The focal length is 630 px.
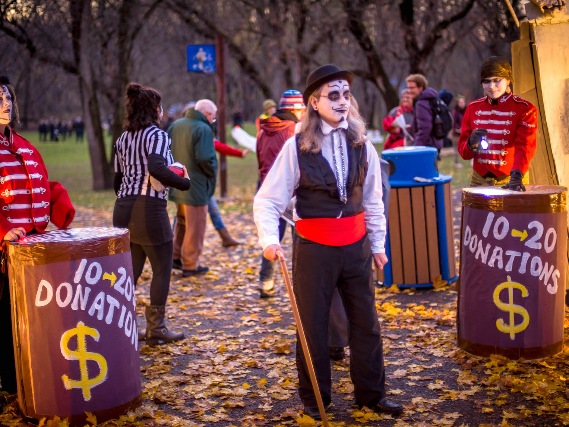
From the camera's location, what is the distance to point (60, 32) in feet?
52.0

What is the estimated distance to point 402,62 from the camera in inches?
1129

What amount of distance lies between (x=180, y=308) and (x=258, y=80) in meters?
11.8

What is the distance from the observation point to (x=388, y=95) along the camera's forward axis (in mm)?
17439

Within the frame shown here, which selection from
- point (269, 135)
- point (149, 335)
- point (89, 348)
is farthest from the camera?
point (269, 135)

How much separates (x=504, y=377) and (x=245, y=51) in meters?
19.0

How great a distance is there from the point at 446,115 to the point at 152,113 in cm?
457

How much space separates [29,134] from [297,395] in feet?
195

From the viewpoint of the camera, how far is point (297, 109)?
21.0 feet

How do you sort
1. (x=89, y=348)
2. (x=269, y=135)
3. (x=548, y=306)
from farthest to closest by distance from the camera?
1. (x=269, y=135)
2. (x=548, y=306)
3. (x=89, y=348)

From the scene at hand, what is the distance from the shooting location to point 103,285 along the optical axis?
12.4 ft

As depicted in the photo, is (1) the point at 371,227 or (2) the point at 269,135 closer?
(1) the point at 371,227

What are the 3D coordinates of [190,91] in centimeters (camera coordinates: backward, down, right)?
(-5110, -988, -759)

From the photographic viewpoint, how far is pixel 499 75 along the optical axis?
17.3 ft

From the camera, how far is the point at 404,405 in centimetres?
409

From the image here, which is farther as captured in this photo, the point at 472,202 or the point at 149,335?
the point at 149,335

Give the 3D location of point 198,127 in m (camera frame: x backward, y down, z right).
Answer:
(-7.75, -1.06, -1.06)

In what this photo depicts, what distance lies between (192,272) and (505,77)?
4.54 meters

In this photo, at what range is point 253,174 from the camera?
22.0 meters

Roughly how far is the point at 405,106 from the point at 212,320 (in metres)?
4.80

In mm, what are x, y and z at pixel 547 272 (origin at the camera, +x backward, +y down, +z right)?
(-4440, 410, 1833)

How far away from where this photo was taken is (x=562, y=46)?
5493mm

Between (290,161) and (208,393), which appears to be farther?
(208,393)
